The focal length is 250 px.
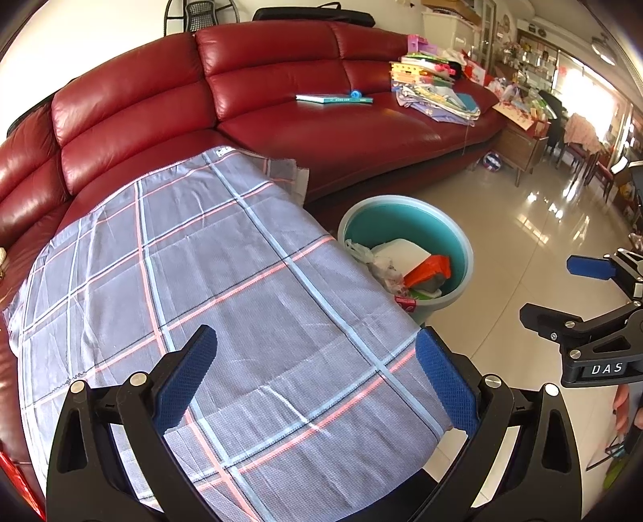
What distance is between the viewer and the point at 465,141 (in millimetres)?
926

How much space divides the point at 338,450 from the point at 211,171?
0.48 metres

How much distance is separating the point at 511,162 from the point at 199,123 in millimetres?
2025

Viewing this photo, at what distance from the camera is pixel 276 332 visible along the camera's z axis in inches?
9.11

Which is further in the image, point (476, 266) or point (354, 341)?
point (476, 266)

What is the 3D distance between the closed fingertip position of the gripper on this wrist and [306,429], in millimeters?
115

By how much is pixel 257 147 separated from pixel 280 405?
64.7 cm

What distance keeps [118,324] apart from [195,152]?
622 millimetres

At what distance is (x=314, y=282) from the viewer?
0.27 metres

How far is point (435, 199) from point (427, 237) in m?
0.85

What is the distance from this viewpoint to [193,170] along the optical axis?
17.25 inches

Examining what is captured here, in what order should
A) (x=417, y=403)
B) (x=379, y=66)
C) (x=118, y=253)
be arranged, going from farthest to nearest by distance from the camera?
(x=379, y=66) > (x=118, y=253) > (x=417, y=403)

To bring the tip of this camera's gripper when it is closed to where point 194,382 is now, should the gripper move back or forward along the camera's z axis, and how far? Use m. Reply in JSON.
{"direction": "back", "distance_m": 0.049}

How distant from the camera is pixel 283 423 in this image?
0.18 metres

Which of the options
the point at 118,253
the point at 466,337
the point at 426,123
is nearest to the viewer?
the point at 118,253

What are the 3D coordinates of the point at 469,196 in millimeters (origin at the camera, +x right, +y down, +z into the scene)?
(908, -377, 1201)

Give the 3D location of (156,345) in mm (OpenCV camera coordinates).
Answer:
(-169, 91, 215)

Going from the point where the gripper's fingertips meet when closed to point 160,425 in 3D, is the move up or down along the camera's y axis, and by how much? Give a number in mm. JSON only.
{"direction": "down", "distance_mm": 17}

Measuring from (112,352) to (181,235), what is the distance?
18.9cm

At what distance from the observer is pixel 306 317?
9.50 inches

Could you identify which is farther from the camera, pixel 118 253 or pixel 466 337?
pixel 466 337

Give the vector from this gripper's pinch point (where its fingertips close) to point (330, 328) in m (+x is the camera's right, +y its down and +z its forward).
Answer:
(0.017, 0.030, 0.101)

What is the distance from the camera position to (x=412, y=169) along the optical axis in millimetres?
855

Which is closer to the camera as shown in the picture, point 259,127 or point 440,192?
point 259,127

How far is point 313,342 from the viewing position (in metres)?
0.22

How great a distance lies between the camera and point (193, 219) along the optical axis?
0.34 metres

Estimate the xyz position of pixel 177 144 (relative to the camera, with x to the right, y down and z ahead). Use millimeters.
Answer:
(-492, -423, 723)
